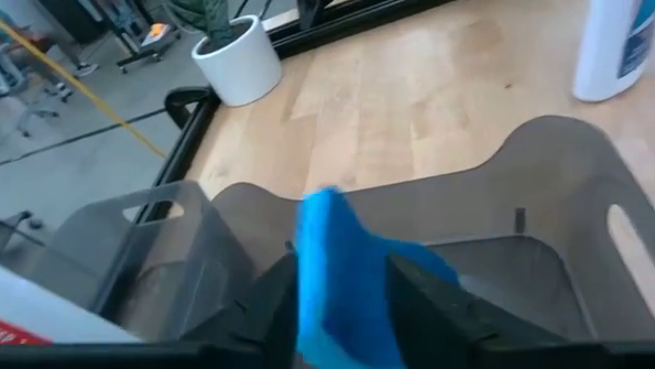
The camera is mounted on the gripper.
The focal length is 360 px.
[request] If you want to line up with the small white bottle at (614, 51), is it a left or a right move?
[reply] right
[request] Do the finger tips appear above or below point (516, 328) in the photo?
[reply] above
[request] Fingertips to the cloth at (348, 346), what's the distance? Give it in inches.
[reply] 1.0 inches
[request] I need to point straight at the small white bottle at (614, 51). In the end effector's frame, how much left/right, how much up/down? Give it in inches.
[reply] 7.2 inches right and 2.7 inches up
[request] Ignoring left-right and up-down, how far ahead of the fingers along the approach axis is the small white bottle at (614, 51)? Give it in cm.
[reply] 14.4 centimeters
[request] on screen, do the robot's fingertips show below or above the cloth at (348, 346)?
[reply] above
